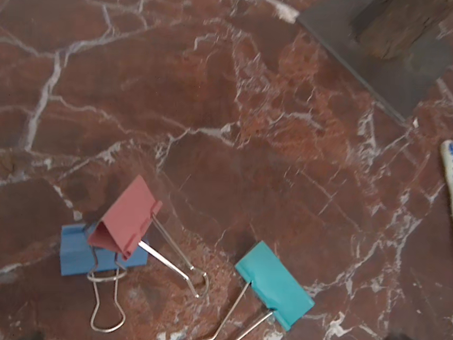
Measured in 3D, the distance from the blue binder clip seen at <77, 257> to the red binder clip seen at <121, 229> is 3.2 cm.
